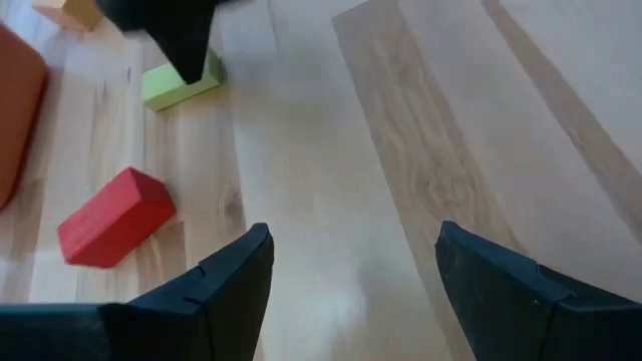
nearer the camera, pixel column 438, row 288 or pixel column 519, row 326: pixel column 519, row 326
sensor-to-pixel column 121, row 247 distance: 0.209 m
which farther pixel column 615, row 291 or pixel column 500, row 301: pixel column 615, row 291
pixel column 419, row 167 depth from viewpoint: 0.178 m
pixel column 610, row 196 range from camera: 0.147 m
